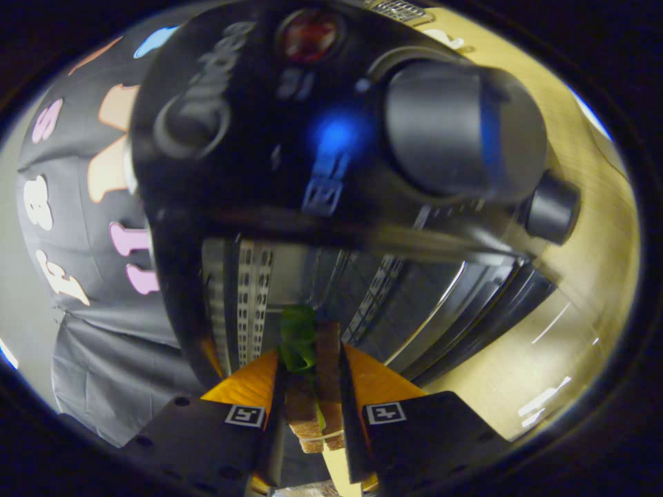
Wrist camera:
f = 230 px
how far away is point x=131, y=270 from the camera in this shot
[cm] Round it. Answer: approx. 51 cm
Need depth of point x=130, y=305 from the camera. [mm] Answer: approx. 568 mm
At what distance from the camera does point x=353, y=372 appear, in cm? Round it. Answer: approx. 9 cm
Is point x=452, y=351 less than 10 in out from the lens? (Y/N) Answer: Y
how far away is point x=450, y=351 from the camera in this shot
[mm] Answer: approx. 151 mm
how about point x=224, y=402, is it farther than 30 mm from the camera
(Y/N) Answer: Y
